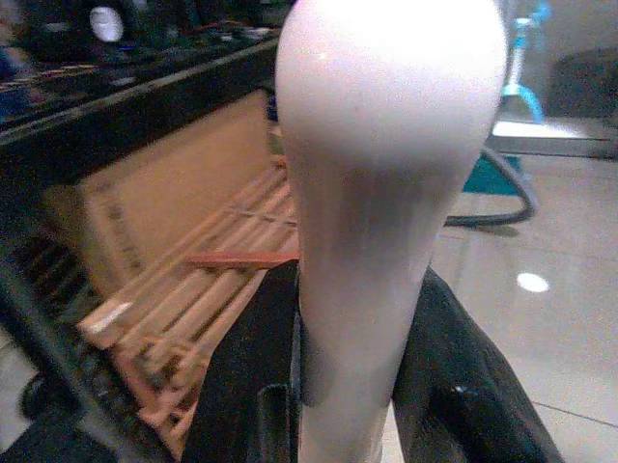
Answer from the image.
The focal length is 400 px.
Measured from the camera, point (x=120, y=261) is 61.5 centimetres away.
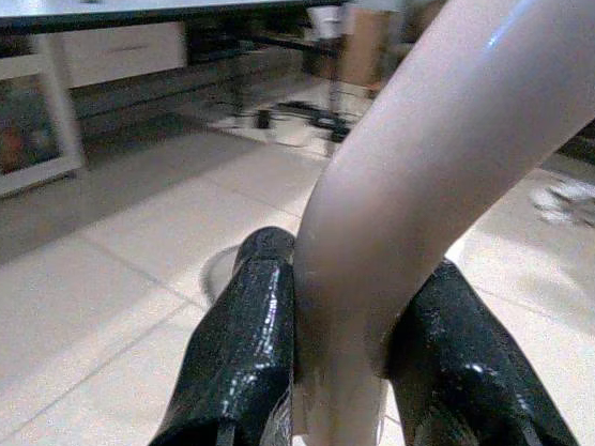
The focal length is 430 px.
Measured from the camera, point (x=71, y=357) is 91.4 centimetres away.
